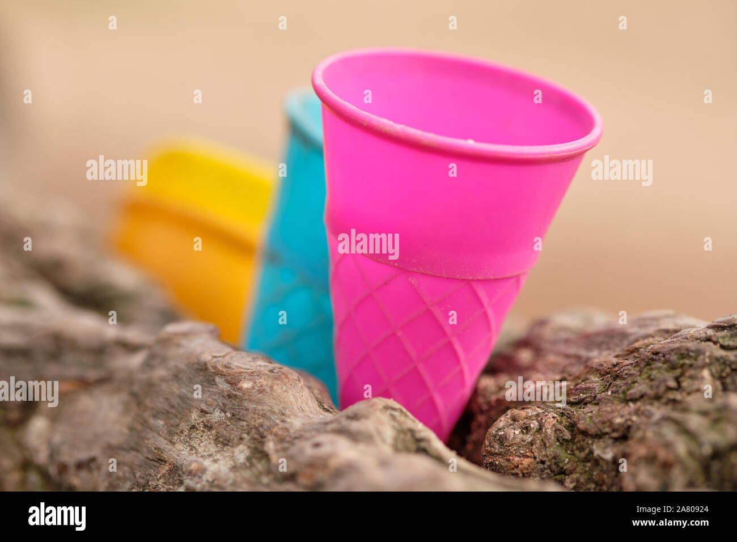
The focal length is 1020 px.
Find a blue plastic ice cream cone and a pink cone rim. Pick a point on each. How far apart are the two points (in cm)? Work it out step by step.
Blue plastic ice cream cone: at (297, 255), depth: about 31.1 cm
Pink cone rim: at (445, 140), depth: about 21.8 cm
Gap across the image: about 4.5 cm
Depth gap = 31.1 - 21.8 = 9.3 cm
Distance = sqrt(gap across the image^2 + depth gap^2) = sqrt(4.5^2 + 9.3^2) = 10.3 cm
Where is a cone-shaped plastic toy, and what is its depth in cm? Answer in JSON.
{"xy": [436, 214], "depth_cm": 22.8}
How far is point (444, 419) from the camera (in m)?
0.265
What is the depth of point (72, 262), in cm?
38.4
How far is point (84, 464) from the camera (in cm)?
27.1
